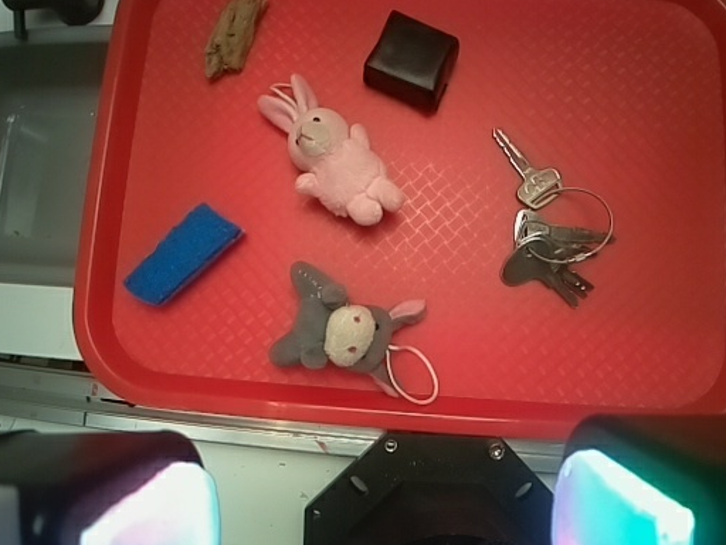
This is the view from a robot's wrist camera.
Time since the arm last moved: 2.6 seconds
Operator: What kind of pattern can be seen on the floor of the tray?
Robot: It has a textured, woven-looking crosshatch pattern.
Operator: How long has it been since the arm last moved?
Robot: It has been 2.6 seconds since the arm last moved.
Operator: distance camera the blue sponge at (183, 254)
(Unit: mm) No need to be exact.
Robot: About 272 mm.
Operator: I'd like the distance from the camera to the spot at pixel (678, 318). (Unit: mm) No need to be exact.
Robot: About 273 mm.
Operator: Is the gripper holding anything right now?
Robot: No, the gripper doesn't appear to be holding anything.
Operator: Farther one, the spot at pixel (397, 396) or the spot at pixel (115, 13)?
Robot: The spot at pixel (115, 13).
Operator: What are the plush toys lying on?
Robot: They are lying on a red tray with raised edges.
